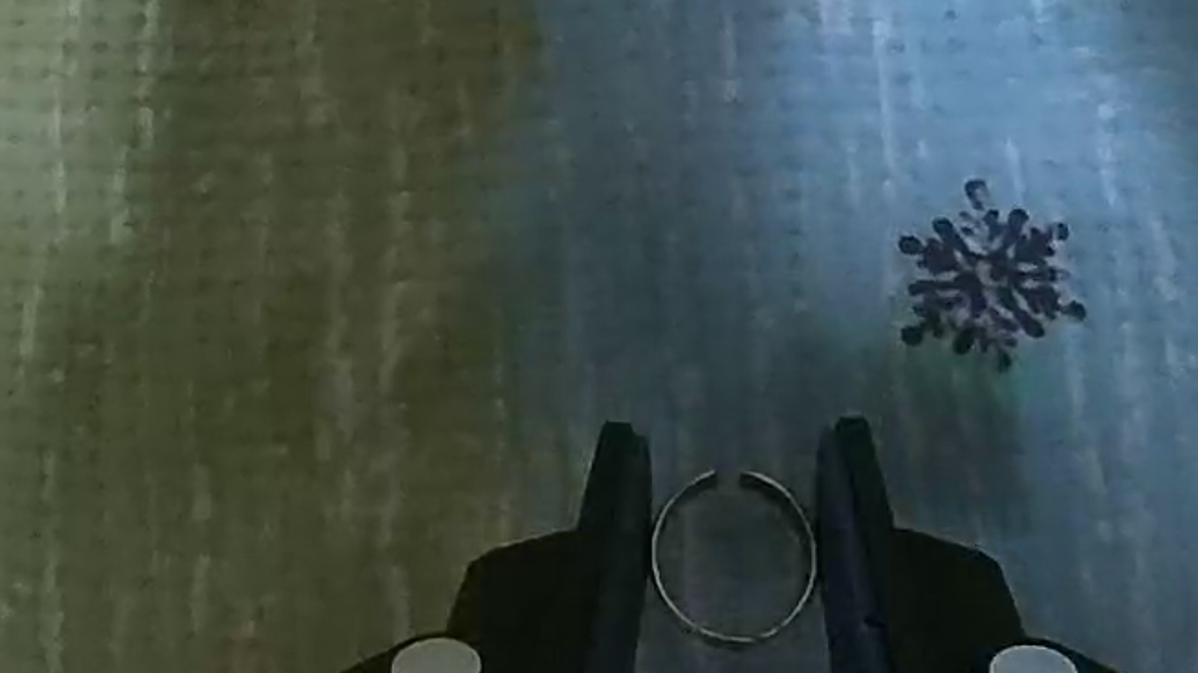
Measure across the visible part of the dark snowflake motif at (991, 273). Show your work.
Real size ≈ 1.9 cm
Edges: (990, 200), (993, 359)
Size in pixels = √((993 − 990)² + (359 − 200)²) = 159 px
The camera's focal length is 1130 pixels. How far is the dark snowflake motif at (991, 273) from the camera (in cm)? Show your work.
Distance = focal length × real size ÷ size in pixels = 1130 × 1.9 ÷ 159 = 13.5 cm
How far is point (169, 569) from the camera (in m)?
0.120
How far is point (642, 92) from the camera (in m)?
0.138
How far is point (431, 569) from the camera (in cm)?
12.2
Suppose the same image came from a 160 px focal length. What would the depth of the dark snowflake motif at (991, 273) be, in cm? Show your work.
Distance = focal length × real size ÷ size in pixels = 160 × 1.9 ÷ 159 = 1.9 cm
